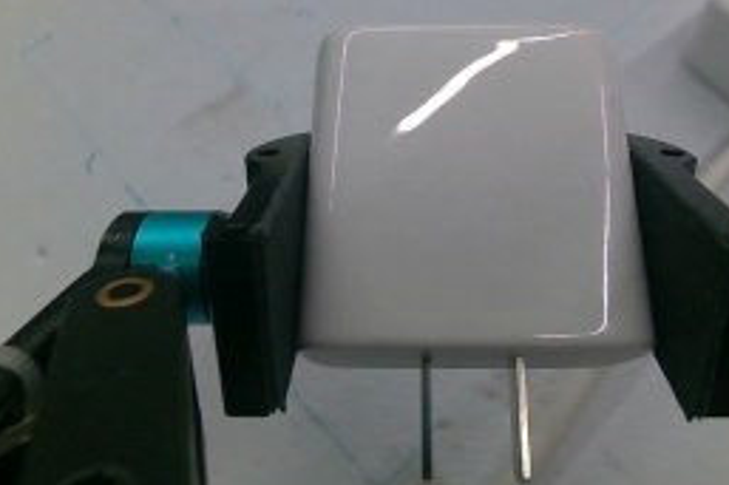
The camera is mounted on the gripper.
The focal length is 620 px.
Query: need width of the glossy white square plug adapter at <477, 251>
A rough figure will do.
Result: About 2 inches
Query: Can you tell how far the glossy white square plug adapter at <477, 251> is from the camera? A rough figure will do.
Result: About 4 inches
